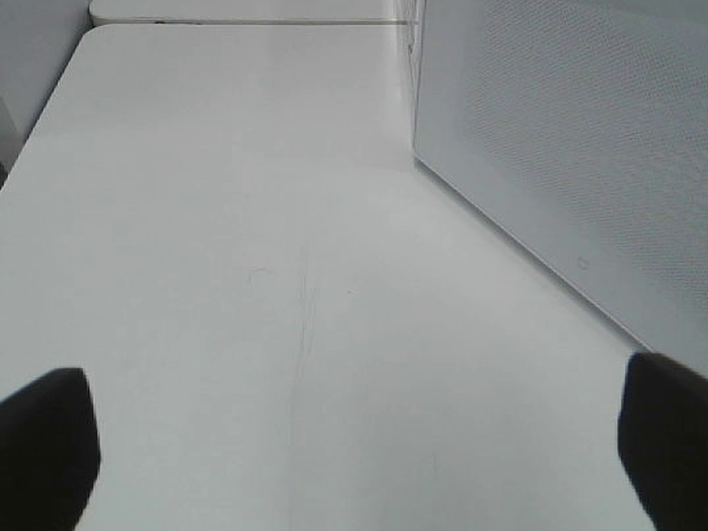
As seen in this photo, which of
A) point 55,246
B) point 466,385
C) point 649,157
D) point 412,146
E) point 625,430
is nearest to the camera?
point 625,430

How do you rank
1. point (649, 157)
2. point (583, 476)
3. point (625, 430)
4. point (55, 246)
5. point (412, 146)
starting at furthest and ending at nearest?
point (412, 146)
point (55, 246)
point (583, 476)
point (649, 157)
point (625, 430)

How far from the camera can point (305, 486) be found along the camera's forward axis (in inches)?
14.57

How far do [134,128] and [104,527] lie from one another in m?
0.357

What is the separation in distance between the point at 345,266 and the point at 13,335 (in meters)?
0.228

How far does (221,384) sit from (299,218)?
5.99 inches

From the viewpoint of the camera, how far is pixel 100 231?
50.5 cm

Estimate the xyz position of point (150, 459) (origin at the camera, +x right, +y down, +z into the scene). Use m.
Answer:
(-0.117, 0.112, 0.383)

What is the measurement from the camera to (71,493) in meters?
0.113

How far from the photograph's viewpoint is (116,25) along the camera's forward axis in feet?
2.328

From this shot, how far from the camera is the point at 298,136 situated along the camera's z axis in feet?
1.892

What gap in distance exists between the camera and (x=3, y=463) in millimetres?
93

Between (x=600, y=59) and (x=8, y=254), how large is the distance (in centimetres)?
42.7

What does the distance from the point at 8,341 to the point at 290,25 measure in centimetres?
43.5

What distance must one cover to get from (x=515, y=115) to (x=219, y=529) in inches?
11.86

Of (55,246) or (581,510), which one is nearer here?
(581,510)

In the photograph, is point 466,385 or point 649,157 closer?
point 649,157

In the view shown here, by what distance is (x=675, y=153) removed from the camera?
1.072 ft

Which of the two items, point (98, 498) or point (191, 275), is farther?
point (191, 275)

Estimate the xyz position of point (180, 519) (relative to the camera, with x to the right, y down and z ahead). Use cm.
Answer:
(-9.4, 13.8, 36.0)

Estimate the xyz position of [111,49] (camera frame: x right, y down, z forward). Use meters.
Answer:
(-0.251, -0.224, 0.676)

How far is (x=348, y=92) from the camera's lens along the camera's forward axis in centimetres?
61.8

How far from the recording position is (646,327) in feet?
1.328
